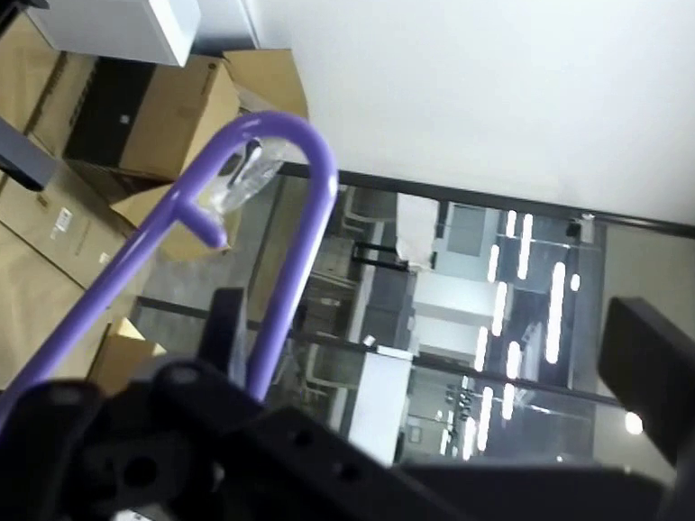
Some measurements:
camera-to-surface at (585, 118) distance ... 2.76 m
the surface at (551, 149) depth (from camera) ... 3.01 m
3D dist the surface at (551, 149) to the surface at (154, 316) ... 2.13 m
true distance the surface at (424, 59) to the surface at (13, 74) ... 1.52 m
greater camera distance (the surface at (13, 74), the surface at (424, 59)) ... the surface at (424, 59)
